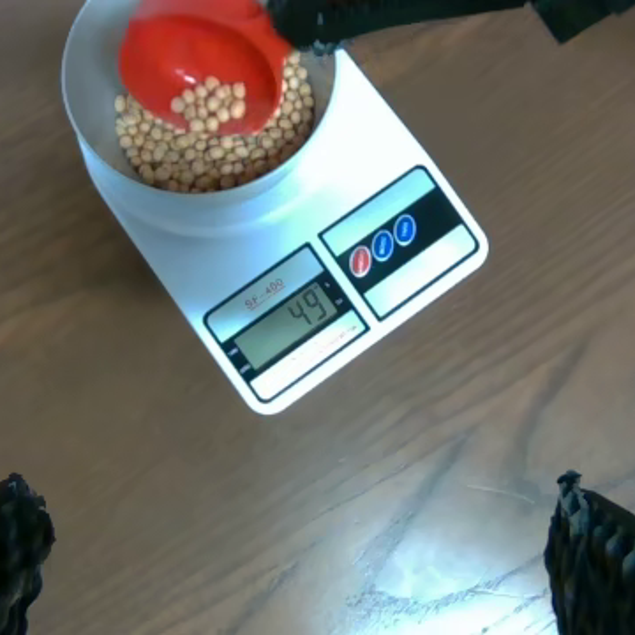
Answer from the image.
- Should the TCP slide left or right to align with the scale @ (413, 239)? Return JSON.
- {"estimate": "right"}
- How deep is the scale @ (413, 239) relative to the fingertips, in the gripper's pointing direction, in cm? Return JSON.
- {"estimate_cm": 21.7}
